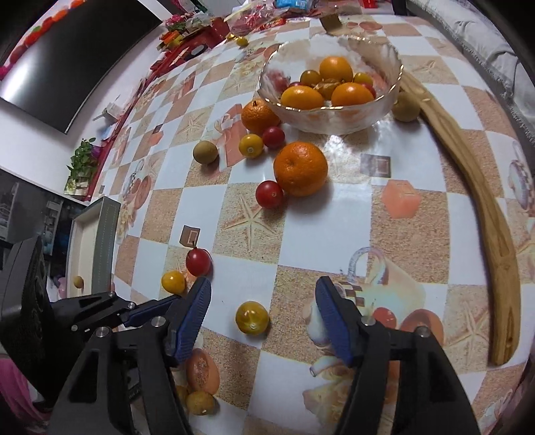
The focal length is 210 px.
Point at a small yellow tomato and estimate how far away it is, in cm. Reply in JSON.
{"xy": [251, 316], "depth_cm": 12.8}
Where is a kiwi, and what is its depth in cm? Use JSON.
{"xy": [205, 151], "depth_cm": 18.8}
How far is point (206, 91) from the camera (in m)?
0.266
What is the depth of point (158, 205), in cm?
22.9
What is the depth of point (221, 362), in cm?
14.3
